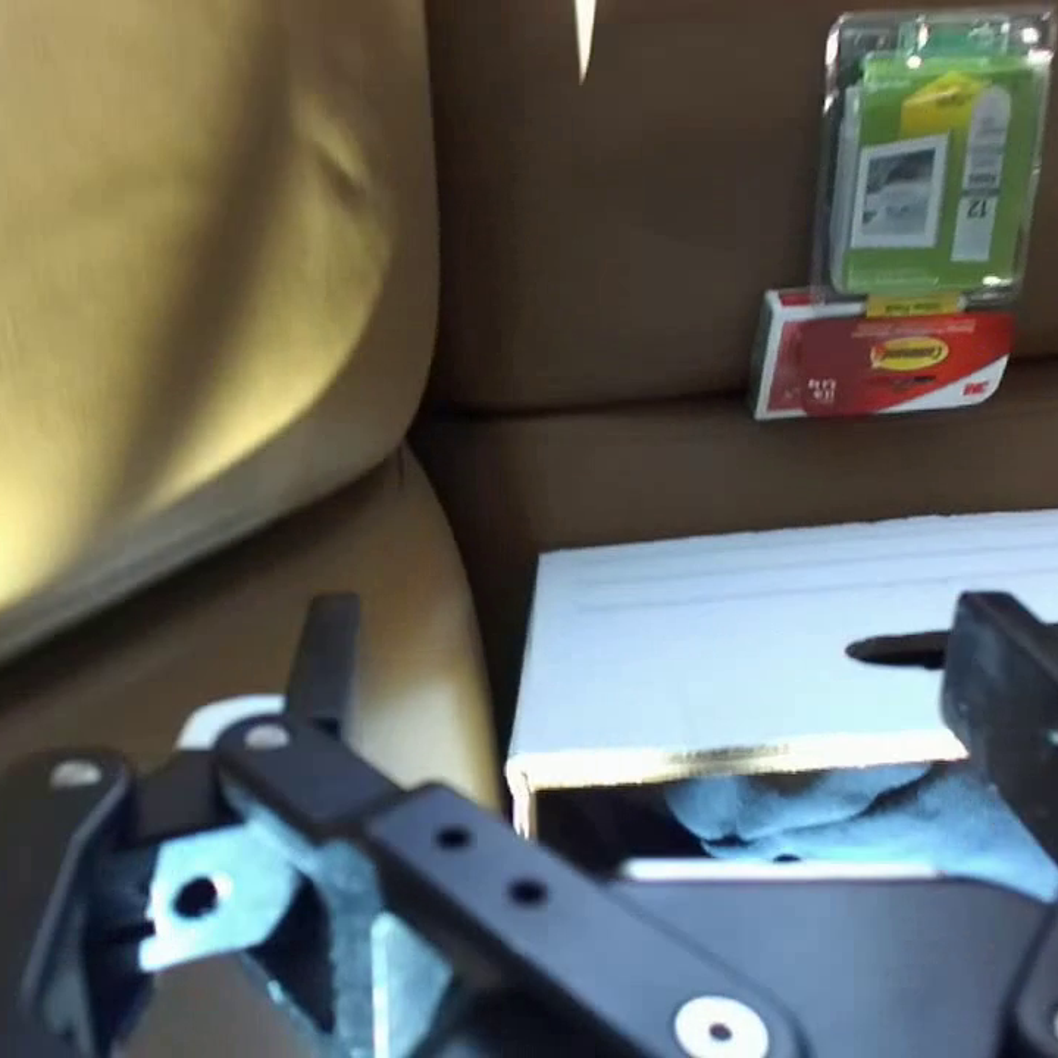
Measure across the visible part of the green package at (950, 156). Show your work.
Physical size ~ 8.6 cm
Opposite edges: (836, 147), (1038, 164)
Apparent size = sqrt((1038 - 836)**2 + (164 - 147)**2) = 203 px
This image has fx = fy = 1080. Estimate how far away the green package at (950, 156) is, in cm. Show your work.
Depth = focal length * physical size / apparent size = 1080 * 8.6 / 203 = 45.8 cm
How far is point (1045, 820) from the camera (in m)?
0.135
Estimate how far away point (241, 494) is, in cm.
26.2
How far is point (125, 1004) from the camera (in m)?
0.108
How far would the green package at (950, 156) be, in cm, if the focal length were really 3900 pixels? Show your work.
Depth = focal length * physical size / apparent size = 3900 * 8.6 / 203 = 165.2 cm
